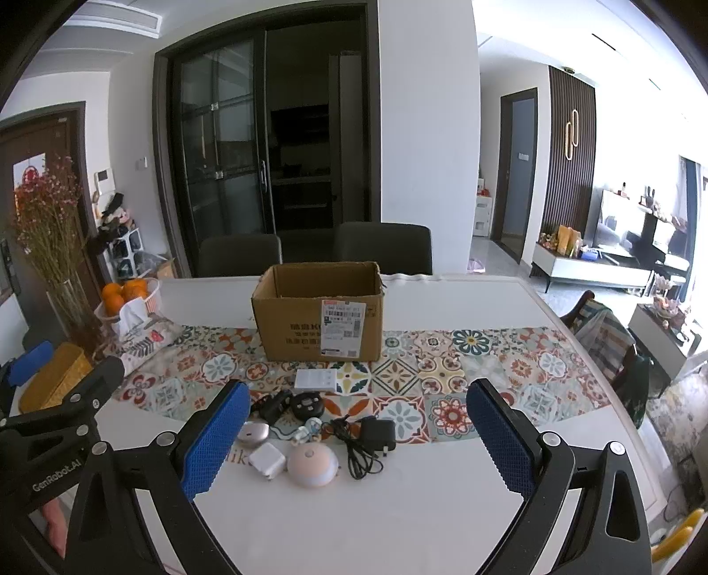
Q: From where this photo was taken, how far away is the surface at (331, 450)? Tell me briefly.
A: It's roughly 0.35 m from the lens.
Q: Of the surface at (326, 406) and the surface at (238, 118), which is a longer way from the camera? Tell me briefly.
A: The surface at (238, 118) is more distant.
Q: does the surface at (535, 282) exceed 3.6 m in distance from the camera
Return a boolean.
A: False
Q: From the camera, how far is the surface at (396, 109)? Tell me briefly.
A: It's 1.24 m away.
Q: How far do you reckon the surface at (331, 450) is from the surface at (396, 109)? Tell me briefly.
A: 1.60 m or so.
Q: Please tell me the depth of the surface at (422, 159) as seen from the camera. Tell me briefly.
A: The surface at (422, 159) sits about 1.40 m away.
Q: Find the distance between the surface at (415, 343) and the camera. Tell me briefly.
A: 0.59 m.
